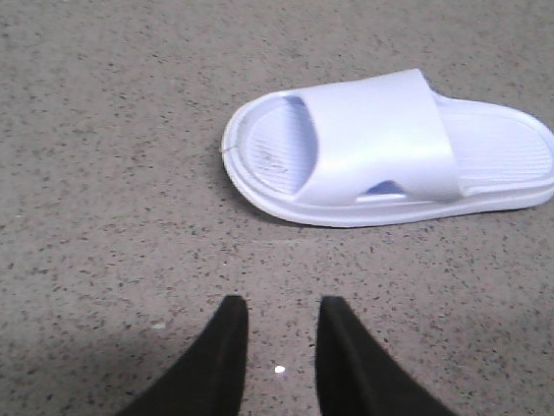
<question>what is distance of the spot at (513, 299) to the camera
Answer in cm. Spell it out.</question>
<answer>Thirty centimetres</answer>
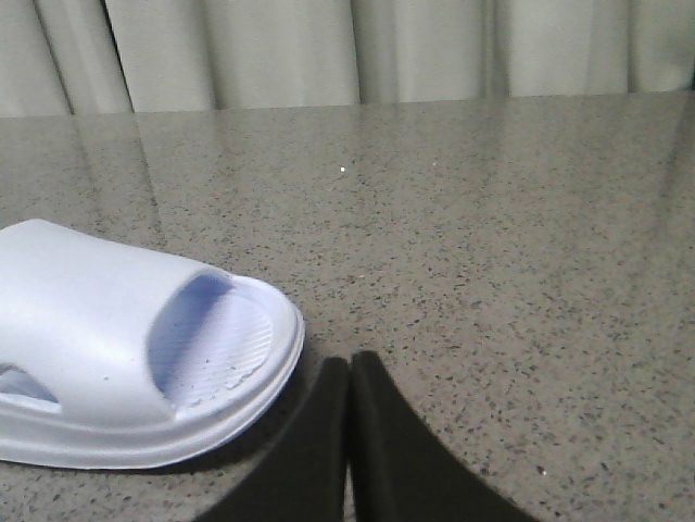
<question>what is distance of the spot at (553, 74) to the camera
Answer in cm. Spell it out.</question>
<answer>Fifty-seven centimetres</answer>
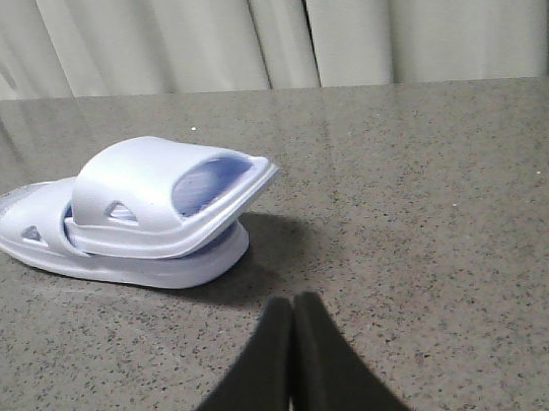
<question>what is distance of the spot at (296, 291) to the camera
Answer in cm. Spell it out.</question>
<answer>Thirty-three centimetres</answer>
